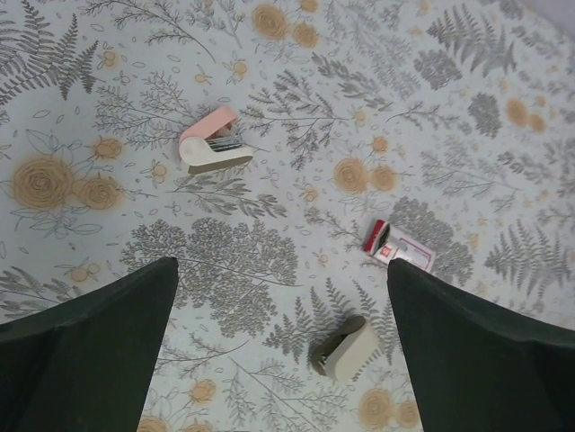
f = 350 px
Please report the distance between the lens and pixel (374, 135).
38.9 centimetres

Determine whether the floral counter seen at (467, 108) or the white-and-red box seen at (398, 247) is closer to the camera.
the white-and-red box

Need to know the nearer one: pixel (346, 85) or the stapler seen at (214, 144).
the stapler seen at (214, 144)

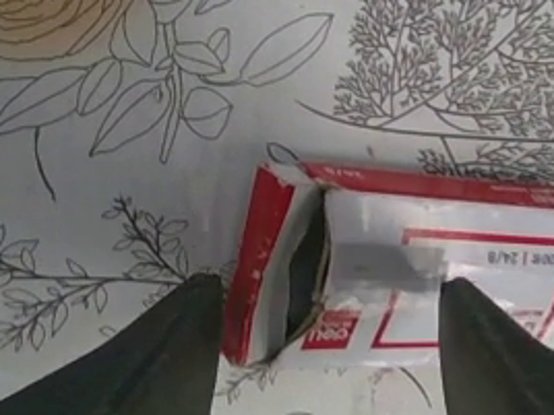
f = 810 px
Please report the distance between the lens and pixel (360, 162).
16.0 centimetres

Determine whether pixel (9, 40) or the staple box seen at (414, 269) is closer to the camera.
pixel (9, 40)

Need to know the nearer one: pixel (416, 46) or pixel (385, 401).
pixel (416, 46)

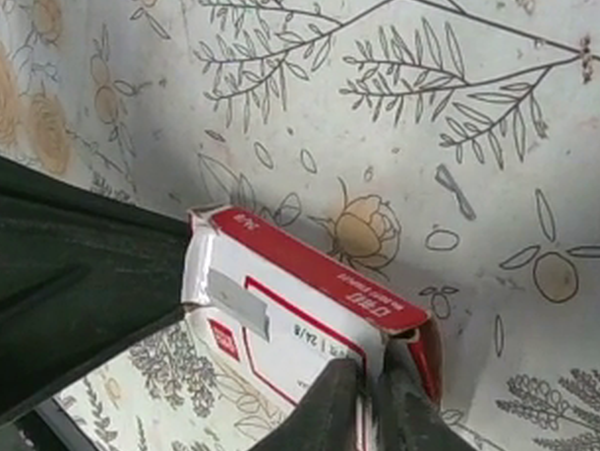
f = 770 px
Please report the distance between the lens and the box seen at (288, 318).
16.1 centimetres

Determine whether pixel (38, 312) or pixel (591, 280) is closer to the camera.
pixel (591, 280)

Need to know the nearer one: pixel (168, 142) or pixel (362, 316).
pixel (362, 316)

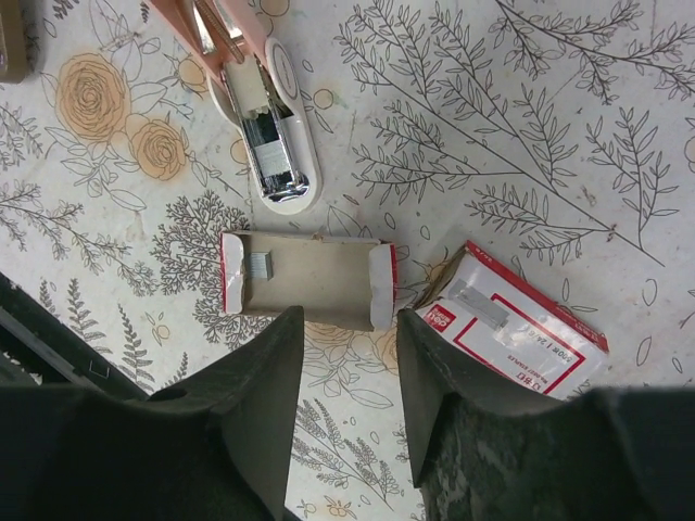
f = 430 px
Please report the distance between the lens and pixel (391, 497).
20.9 centimetres

Determine whether the slid-out cardboard tray seen at (310, 280) or pixel (217, 58) is closer to the camera.
pixel (217, 58)

Need to know the nearer one: the stapler seen at (266, 141) or pixel (310, 435).
the stapler seen at (266, 141)

